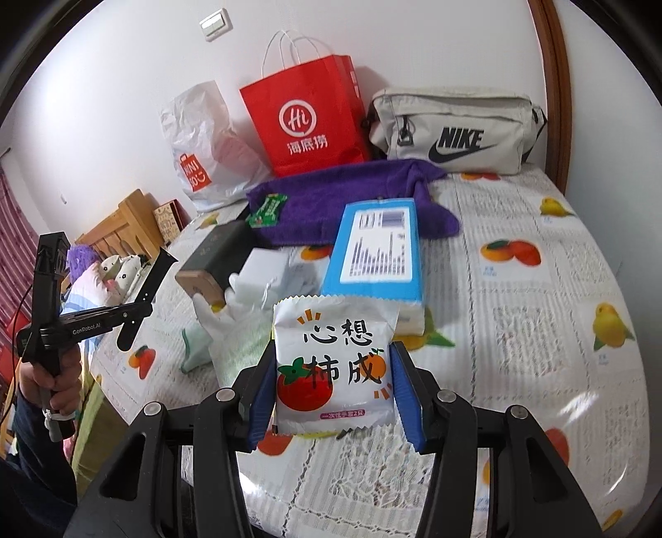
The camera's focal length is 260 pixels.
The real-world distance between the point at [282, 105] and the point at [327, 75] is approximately 0.116 m.
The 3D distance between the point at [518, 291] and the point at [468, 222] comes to 0.138 m.
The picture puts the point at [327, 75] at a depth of 0.373 m.
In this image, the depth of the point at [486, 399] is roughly 0.168 m.
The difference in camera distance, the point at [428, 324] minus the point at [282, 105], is -0.197 m.
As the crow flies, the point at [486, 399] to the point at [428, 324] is 0.095 m.
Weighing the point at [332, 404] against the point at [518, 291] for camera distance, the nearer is the point at [332, 404].
